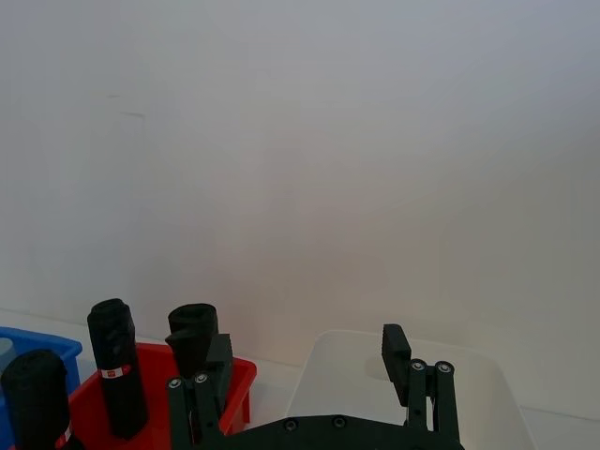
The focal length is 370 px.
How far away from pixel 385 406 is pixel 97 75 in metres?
0.549

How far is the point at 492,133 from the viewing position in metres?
0.376

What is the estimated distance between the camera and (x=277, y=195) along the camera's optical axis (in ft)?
1.519

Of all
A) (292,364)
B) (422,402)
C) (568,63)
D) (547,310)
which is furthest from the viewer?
(292,364)

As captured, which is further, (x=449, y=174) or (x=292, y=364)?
(x=292, y=364)

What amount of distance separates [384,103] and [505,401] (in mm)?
316

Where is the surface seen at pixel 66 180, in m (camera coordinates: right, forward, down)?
(-0.344, 0.541, -0.067)

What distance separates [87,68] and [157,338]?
409 millimetres

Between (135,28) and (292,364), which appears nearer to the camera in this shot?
(135,28)

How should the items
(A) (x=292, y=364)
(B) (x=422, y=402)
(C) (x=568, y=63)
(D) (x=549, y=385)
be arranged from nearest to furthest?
(B) (x=422, y=402), (C) (x=568, y=63), (D) (x=549, y=385), (A) (x=292, y=364)

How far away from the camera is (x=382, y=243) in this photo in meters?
0.447

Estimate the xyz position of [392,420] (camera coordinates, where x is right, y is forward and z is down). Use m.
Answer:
(0.110, 0.432, 0.230)

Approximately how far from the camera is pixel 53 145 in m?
0.527

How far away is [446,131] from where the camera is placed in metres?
0.388

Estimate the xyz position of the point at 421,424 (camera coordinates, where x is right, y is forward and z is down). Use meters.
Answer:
(0.040, 0.118, 0.064)

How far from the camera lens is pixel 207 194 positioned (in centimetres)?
48.9

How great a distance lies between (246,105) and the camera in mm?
437

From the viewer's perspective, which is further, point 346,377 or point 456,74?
point 346,377

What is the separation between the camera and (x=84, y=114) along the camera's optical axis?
1.636ft

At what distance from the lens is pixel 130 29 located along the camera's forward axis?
443 mm

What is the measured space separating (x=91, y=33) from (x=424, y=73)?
406mm

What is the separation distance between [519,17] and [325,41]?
18.4 centimetres

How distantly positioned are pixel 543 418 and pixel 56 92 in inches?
29.93
